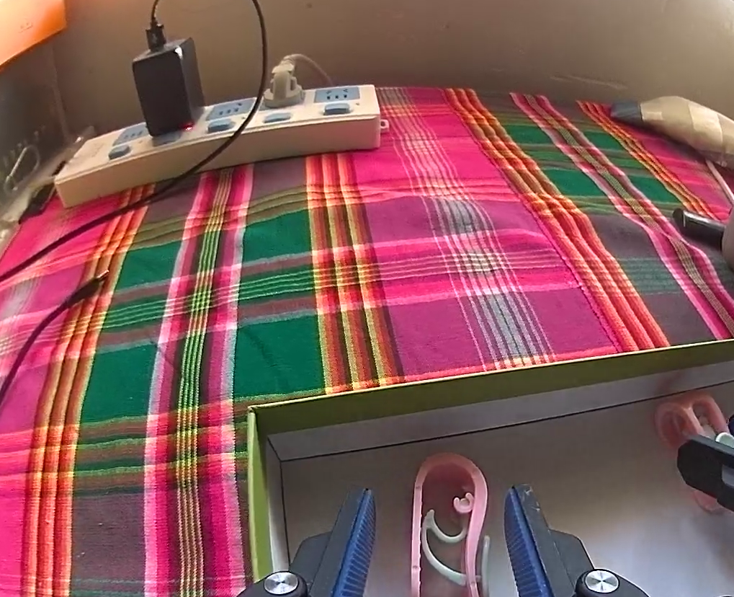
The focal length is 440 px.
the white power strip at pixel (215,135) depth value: 28 centimetres
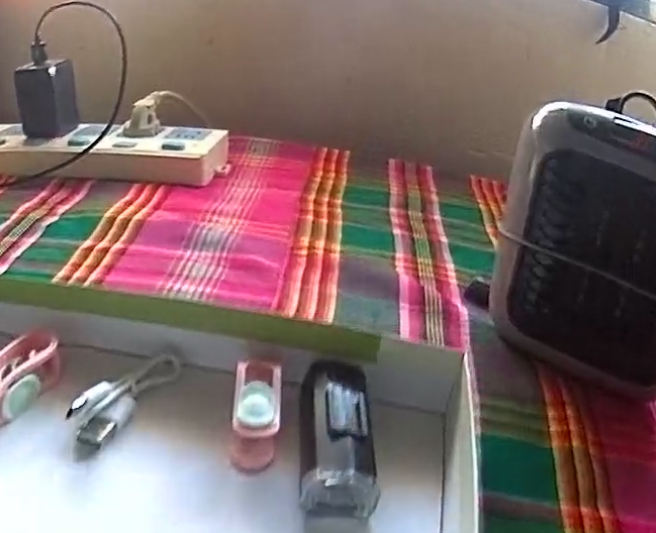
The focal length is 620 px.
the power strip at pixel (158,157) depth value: 46 centimetres
